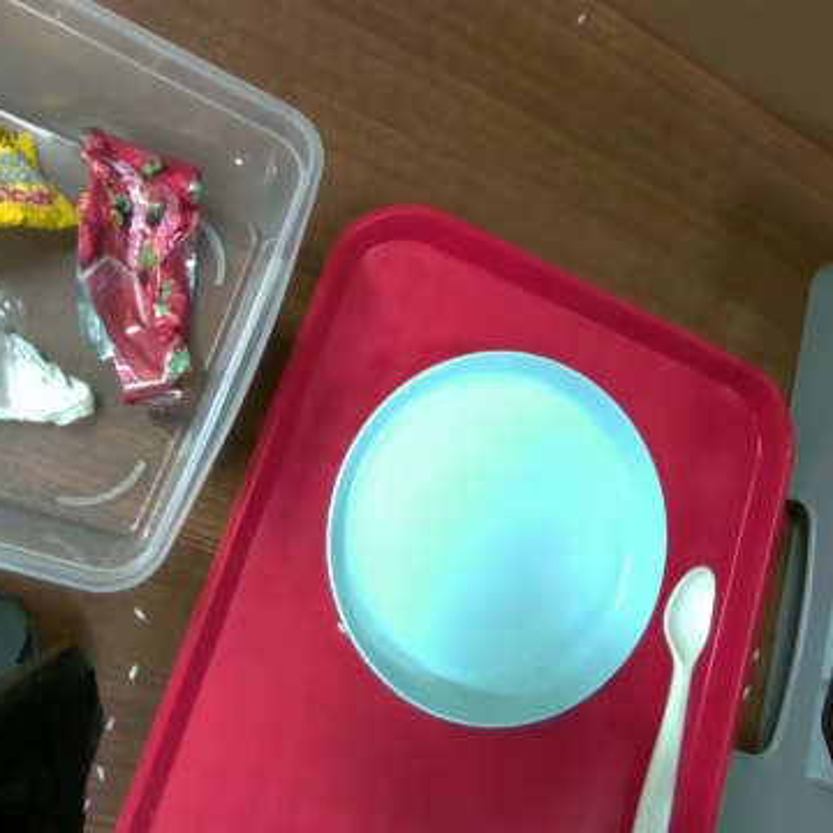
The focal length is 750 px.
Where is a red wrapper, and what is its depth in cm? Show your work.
Pixel: (139, 200)
Endpoints: (129, 403), (141, 149)
Size in the image = sqrt((141 - 129)^2 + (403 - 149)^2) = 254 px
Actual size: about 11.0 cm
Depth = focal length * actual size / size in the image = 750 * 11.0 / 254 = 32.5 cm
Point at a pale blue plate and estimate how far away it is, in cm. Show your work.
Pixel: (496, 512)
Endpoints: (497, 352), (497, 725)
Size in the image = 725 - 352 = 373 px
Actual size: about 18.6 cm
Depth = focal length * actual size / size in the image = 750 * 18.6 / 373 = 37.4 cm
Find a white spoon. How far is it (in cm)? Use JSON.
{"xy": [690, 602], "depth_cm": 42.4}
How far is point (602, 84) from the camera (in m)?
0.455
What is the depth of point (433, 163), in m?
0.408
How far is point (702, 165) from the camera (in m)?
0.477
